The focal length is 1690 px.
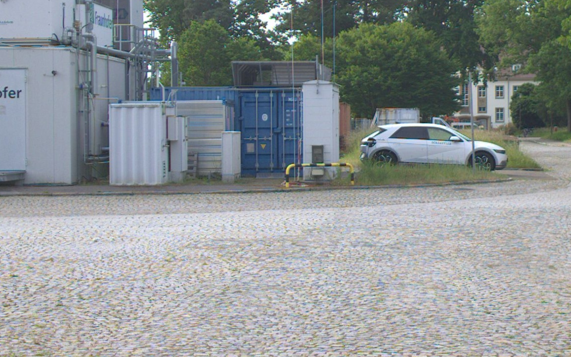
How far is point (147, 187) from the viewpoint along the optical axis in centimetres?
4193

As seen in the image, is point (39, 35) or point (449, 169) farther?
point (449, 169)

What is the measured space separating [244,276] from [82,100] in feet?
84.1

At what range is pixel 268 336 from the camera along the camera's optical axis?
12843mm

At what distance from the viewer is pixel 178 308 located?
14.7m

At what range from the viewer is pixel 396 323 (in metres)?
13.5

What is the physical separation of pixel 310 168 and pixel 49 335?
35774mm

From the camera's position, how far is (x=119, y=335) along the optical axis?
12.9m

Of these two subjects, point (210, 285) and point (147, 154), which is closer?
point (210, 285)

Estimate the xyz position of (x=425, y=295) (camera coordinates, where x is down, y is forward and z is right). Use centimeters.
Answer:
(108, 1575, 130)

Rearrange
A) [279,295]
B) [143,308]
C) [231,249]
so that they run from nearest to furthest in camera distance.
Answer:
[143,308] → [279,295] → [231,249]

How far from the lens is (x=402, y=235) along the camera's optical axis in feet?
81.5

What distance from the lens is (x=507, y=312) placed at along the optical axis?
14245 millimetres

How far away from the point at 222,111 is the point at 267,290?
1182 inches

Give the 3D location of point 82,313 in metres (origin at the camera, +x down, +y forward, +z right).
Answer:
(1.12, 14.22, -1.70)

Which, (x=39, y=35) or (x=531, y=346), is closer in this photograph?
(x=531, y=346)

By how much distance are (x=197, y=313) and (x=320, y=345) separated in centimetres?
241

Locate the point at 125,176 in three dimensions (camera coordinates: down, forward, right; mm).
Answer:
(-56, 42634, -4000)

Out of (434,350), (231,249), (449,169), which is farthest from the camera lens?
(449,169)

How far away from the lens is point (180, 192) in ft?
135

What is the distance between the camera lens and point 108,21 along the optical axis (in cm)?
4627

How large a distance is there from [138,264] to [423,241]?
583 cm

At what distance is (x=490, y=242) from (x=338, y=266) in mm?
4668
